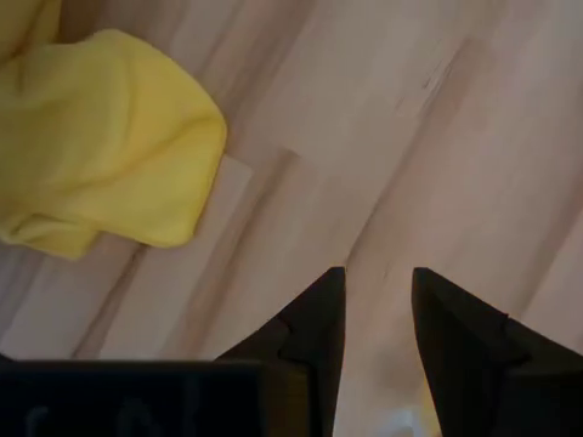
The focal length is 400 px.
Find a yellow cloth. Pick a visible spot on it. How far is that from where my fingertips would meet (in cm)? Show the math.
Where the fingertips would meet: pixel (385, 291), depth ~ 11.0 cm
Yellow cloth: pixel (91, 125), depth ~ 26.9 cm
Ahead = object depth - fingertip depth = 26.9 - 11.0 = 15.9 cm
Right of the fingertips ~ -18.8 cm
Down from the fingertips ~ -8.6 cm
Straight-line distance = sqrt(ahead**2 + right**2 + down**2) = sqrt(15.9**2 + (-18.8)**2 + (-8.6)**2) = 26.1 cm
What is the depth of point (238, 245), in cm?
29.4
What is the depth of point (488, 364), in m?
0.06
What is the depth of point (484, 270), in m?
0.30
